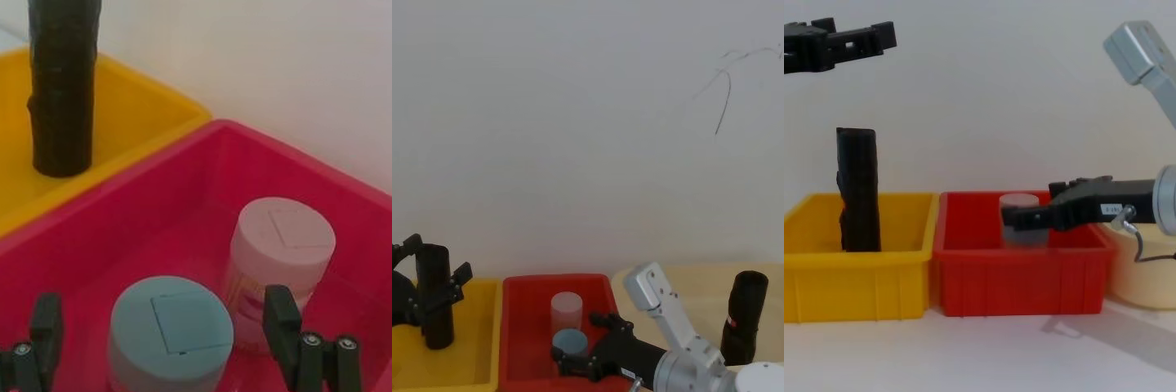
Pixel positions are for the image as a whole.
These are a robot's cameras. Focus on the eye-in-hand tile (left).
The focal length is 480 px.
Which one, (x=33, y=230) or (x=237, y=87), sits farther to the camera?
(x=237, y=87)

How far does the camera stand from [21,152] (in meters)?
0.399

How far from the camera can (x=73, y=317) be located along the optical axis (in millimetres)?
285

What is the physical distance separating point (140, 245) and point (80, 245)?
65 mm

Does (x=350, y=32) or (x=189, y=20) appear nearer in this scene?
(x=350, y=32)

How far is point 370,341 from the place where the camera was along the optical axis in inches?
12.26

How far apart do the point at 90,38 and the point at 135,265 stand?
15.9 cm

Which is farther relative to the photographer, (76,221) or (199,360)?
(76,221)

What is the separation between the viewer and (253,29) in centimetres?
39.5

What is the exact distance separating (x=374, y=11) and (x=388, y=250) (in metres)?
0.160

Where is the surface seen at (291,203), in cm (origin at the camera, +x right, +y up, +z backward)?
(5.3, -0.4, -27.7)

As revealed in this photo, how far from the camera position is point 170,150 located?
12.89 inches

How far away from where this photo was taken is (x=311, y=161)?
346 mm

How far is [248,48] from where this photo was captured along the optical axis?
405mm

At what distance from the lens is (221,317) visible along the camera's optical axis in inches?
7.96

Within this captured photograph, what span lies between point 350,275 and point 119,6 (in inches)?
12.65

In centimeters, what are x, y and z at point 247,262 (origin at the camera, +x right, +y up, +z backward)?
(2.6, -3.4, -25.4)
